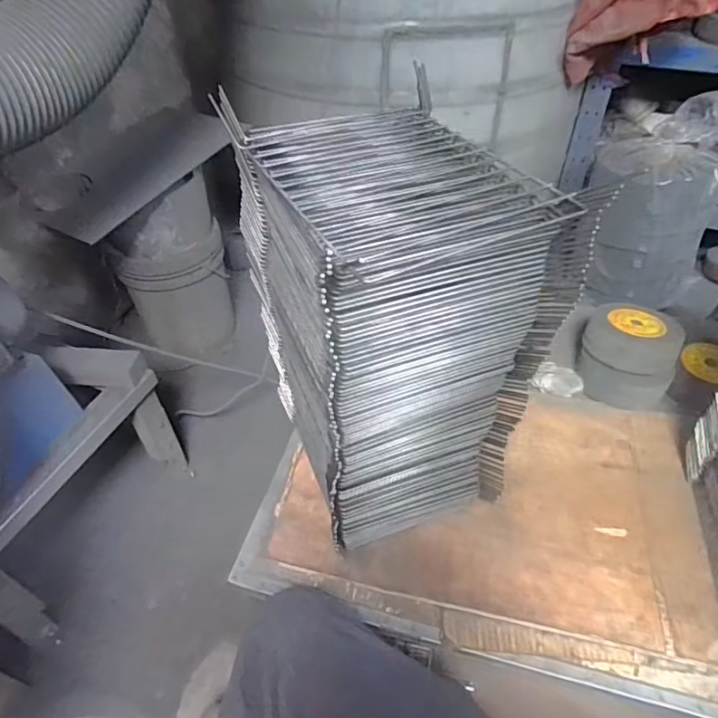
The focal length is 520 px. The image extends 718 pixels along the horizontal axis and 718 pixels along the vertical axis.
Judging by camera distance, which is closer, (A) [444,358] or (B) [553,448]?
(A) [444,358]

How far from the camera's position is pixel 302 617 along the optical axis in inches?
21.47

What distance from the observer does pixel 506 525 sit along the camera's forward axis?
69.1 cm

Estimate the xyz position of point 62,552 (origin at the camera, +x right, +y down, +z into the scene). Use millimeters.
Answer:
(-622, 406, 1082)

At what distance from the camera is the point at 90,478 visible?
4.054 ft

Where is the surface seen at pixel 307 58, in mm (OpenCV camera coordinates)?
(-131, -761, 1306)

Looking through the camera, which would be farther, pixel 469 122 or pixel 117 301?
pixel 117 301

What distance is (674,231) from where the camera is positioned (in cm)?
145.5

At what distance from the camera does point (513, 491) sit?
725mm

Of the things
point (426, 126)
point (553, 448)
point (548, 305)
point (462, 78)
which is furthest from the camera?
point (462, 78)

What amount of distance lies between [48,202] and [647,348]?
1.479 metres

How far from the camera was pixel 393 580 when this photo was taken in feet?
2.130

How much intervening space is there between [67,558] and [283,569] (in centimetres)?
67.1

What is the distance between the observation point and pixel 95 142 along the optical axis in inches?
62.27

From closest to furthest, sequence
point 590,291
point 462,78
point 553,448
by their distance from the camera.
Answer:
1. point 553,448
2. point 462,78
3. point 590,291

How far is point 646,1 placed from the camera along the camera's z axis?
117.4 cm

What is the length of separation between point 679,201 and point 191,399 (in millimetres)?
1436

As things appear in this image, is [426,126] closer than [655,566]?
Yes

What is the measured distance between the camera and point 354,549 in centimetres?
66.5

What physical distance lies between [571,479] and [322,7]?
1171 mm

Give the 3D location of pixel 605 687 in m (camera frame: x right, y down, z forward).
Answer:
(0.270, 0.361, 0.568)

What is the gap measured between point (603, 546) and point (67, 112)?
3.259 feet

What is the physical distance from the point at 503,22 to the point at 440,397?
1.135 m
